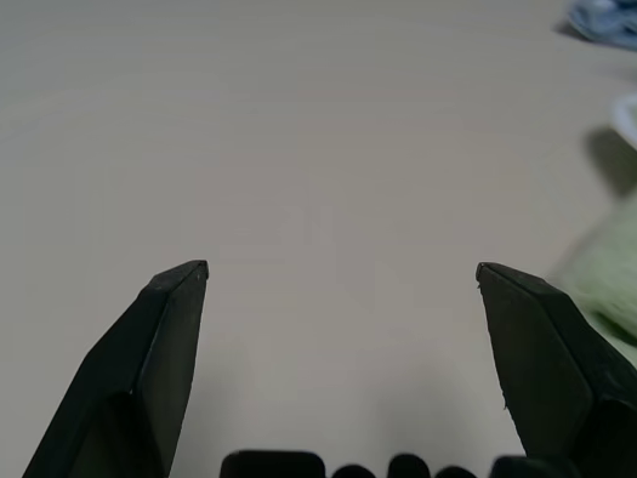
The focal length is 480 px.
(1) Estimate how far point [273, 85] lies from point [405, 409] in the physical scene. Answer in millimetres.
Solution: 278
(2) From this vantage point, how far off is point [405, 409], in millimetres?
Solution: 176
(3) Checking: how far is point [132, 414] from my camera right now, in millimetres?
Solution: 75
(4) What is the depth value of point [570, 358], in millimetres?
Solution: 81
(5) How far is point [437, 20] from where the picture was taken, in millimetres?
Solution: 490
